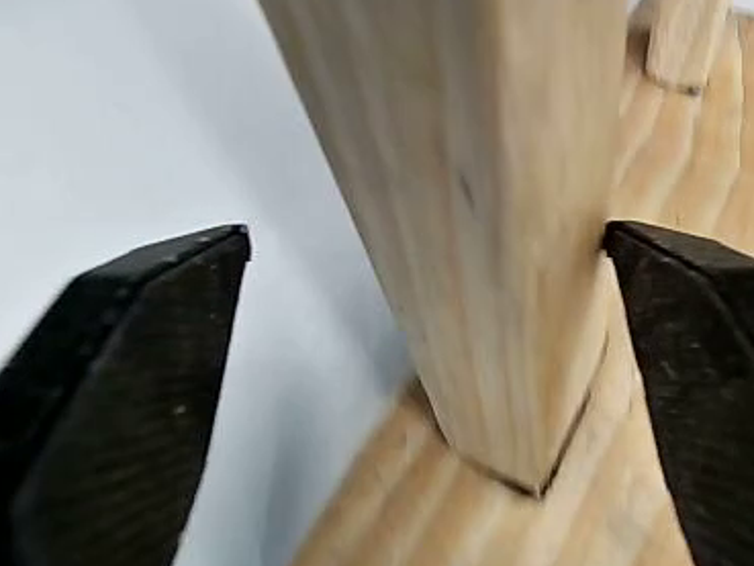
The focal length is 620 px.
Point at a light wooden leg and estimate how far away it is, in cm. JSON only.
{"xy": [685, 31], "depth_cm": 20.5}
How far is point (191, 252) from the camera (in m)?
0.083
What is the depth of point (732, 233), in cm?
17.2
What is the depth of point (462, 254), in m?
0.075
